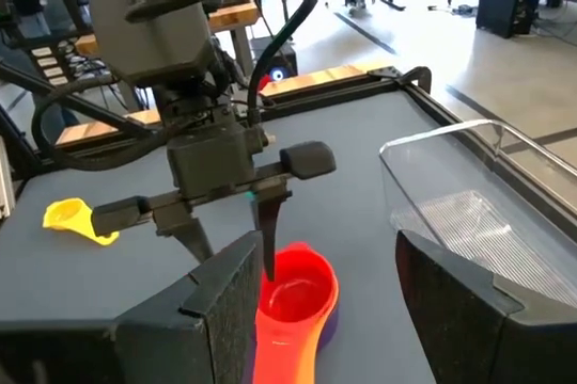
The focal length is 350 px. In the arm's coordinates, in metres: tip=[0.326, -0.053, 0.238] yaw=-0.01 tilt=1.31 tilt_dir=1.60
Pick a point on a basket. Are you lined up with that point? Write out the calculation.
Basket: pixel (499, 223)
Going straight down, the gripper lands: below the picture
Offset right in the picture ~ 0.190 m
Offset up in the picture ~ 0.238 m
Picture right, in the arm's axes = (cos(yaw), sin(yaw)) = (cos(-0.01), sin(-0.01)) = (1.000, -0.010)
Picture up, in the arm's axes = (-sin(yaw), cos(yaw)) = (0.010, 1.000)
Move = offset right * picture right + offset up * picture up = 0.190 * (1.000, -0.010) + 0.238 * (0.010, 1.000) = (0.192, 0.236) m
Goal = tip + move = (0.326, -0.053) + (0.192, 0.236) = (0.518, 0.183) m
Distance to move = sqrt(0.192**2 + 0.236**2) = 0.304 m
Lined up (within 0.02 m)? 0.304 >= 0.02, so no
